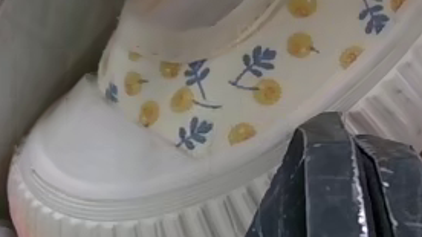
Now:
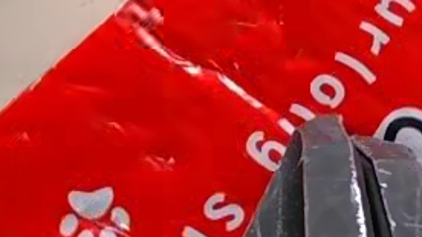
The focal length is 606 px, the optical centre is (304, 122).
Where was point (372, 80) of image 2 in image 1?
out of view
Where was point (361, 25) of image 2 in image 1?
out of view
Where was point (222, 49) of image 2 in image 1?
out of view
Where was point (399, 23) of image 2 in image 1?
out of view
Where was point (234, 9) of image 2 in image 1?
out of view
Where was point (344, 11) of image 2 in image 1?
out of view
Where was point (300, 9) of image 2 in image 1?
out of view
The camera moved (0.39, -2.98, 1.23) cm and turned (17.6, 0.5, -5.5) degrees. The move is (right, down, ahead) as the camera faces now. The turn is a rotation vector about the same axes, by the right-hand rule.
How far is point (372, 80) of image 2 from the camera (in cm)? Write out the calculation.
Match in image 1: out of view, so can't triangulate
Depth ≈ 12.2 cm
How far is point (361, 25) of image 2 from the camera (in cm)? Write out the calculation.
Match in image 1: out of view, so can't triangulate
Depth ≈ 12.8 cm
